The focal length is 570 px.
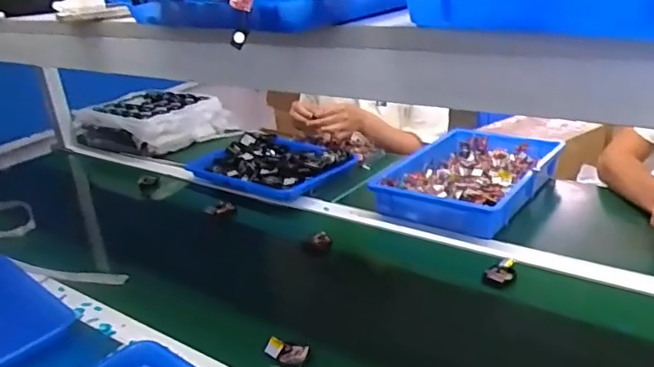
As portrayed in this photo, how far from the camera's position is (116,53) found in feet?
2.326

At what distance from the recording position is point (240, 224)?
169.1cm

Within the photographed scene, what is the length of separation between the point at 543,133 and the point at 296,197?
1736 millimetres

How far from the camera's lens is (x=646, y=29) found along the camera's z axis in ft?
0.908

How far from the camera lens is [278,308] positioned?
1954 millimetres

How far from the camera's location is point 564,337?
719 mm

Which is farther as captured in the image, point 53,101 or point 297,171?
point 53,101

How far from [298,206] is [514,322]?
0.467m

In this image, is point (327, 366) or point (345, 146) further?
point (345, 146)

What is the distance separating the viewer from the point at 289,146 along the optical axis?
4.364 ft

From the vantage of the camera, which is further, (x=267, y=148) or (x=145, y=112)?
(x=145, y=112)

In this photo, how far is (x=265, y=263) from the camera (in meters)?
1.869

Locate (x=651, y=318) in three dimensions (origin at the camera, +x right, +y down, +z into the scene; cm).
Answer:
(40.7, 17.0, 71.7)

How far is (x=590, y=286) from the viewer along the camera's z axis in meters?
0.748

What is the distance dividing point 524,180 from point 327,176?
376mm

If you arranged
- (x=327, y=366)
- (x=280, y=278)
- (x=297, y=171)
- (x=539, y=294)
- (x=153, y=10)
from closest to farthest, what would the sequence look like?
(x=153, y=10)
(x=327, y=366)
(x=539, y=294)
(x=297, y=171)
(x=280, y=278)

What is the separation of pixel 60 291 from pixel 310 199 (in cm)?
45.4

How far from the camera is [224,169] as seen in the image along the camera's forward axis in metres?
1.265

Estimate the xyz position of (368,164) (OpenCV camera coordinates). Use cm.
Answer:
(9.1, -4.2, 124.6)

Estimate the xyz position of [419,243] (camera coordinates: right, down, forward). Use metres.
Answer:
(0.223, 0.146, 1.378)

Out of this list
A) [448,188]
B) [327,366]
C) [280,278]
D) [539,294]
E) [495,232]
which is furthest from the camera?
[280,278]

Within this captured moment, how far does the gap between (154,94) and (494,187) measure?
40.68 inches

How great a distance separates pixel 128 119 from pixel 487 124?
1.771 metres
